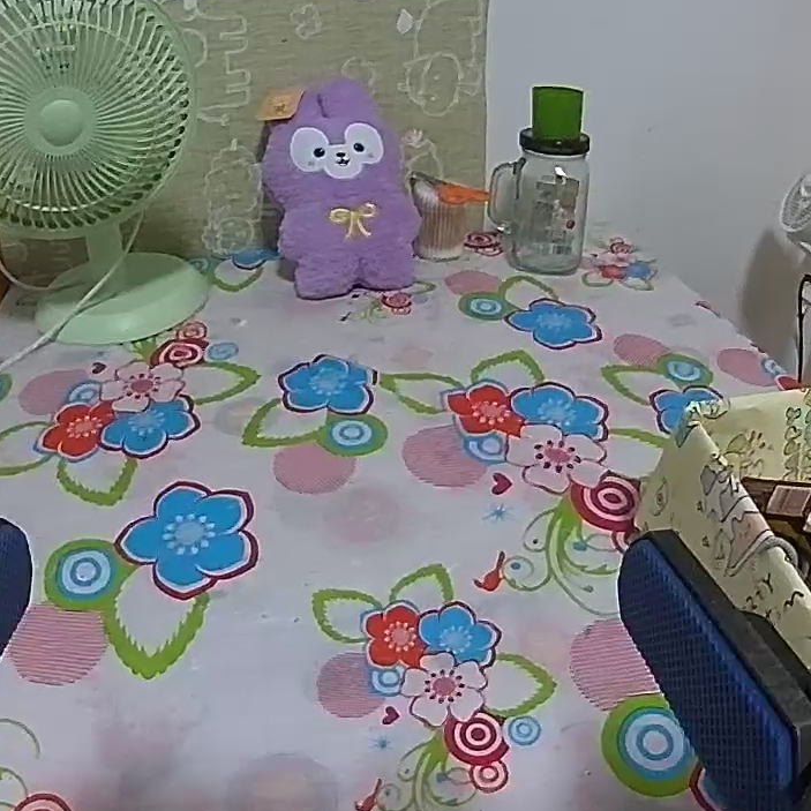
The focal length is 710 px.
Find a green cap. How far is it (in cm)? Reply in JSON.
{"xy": [553, 106], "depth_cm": 65.1}
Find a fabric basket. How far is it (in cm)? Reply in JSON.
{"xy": [783, 434], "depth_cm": 33.7}
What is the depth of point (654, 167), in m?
0.840
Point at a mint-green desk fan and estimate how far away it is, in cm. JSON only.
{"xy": [59, 106], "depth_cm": 48.3}
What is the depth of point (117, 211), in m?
0.570
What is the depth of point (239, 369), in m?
0.583
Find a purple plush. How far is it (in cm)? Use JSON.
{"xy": [328, 163], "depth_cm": 68.0}
